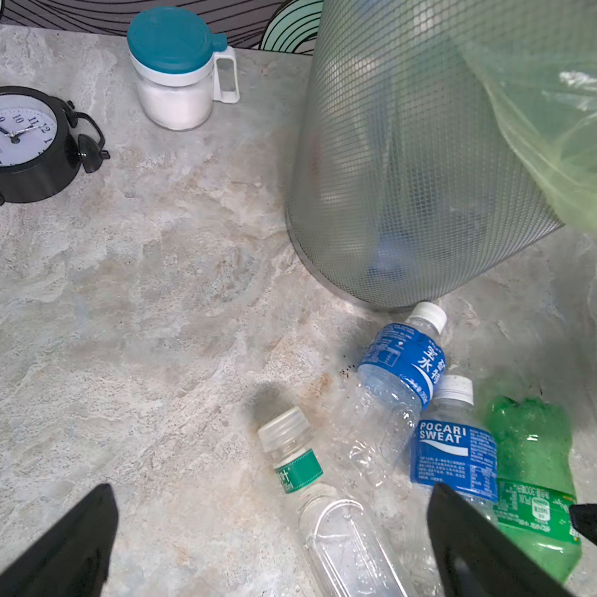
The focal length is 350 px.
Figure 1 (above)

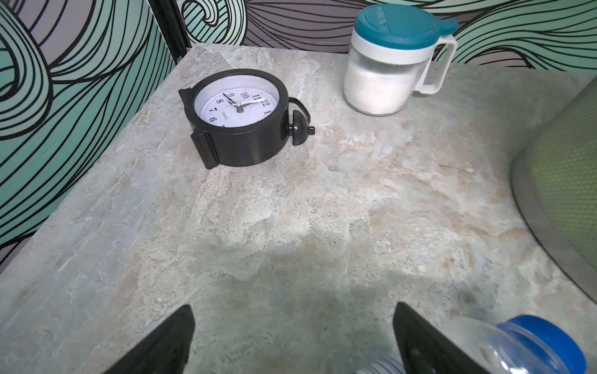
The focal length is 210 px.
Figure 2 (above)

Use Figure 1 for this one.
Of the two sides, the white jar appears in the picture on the left.
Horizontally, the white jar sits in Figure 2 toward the right.
